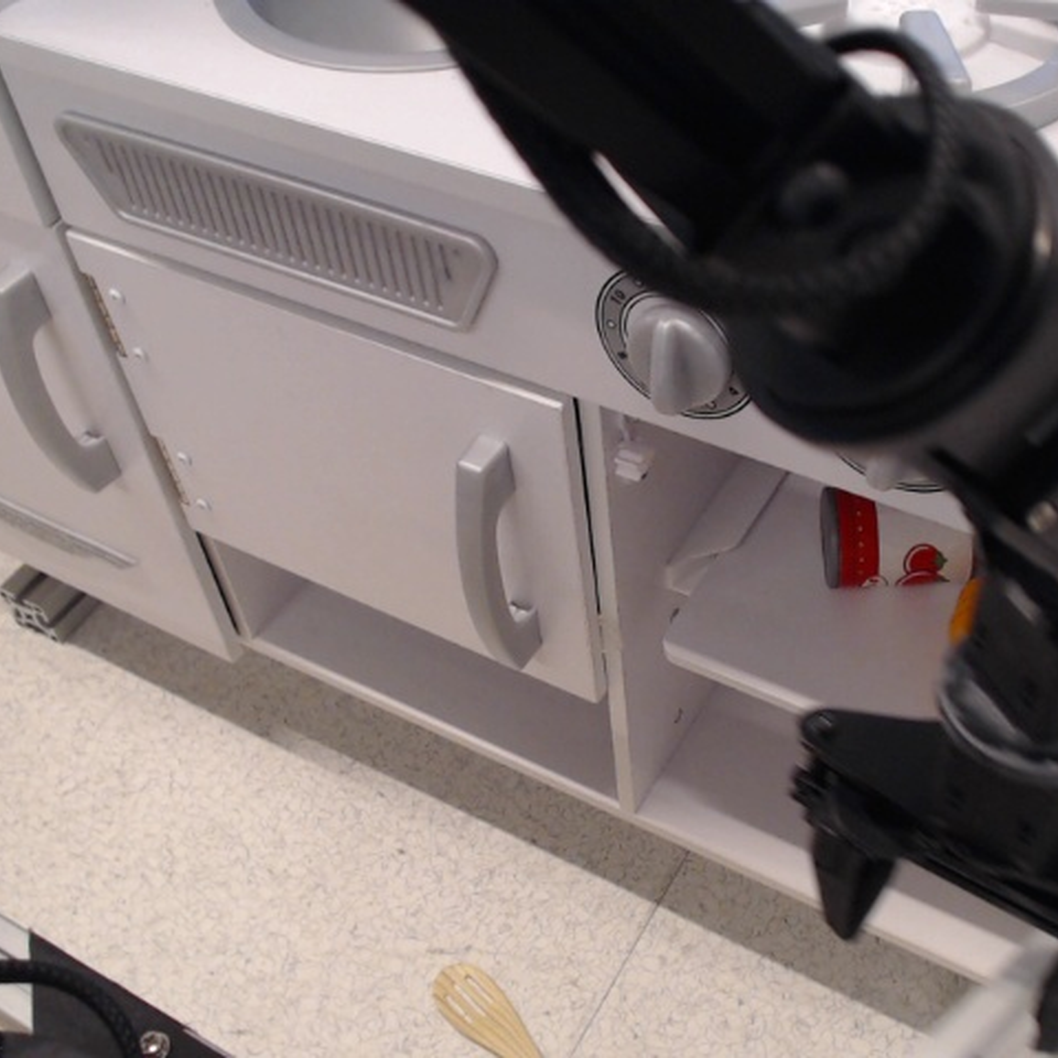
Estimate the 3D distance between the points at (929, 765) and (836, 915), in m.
0.06
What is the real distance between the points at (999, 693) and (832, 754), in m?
0.06
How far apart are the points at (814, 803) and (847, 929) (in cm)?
3.9
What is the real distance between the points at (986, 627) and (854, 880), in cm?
9.7
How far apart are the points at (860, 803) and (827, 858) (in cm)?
1.8
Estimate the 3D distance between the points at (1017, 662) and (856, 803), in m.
0.08
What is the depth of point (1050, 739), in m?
0.26
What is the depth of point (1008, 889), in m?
0.32
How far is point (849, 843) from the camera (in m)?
0.32
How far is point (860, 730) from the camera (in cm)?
32.4
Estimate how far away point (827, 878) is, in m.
0.34
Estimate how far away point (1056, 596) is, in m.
0.25
